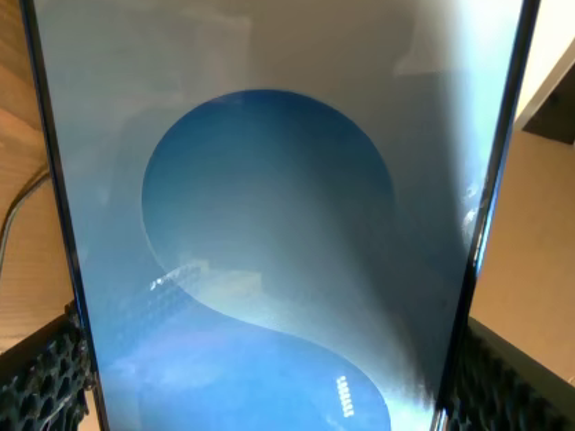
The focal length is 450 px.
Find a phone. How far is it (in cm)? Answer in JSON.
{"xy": [281, 72], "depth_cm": 6.9}
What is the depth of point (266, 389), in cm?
9.0
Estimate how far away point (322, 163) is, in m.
0.07
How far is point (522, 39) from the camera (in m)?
0.07
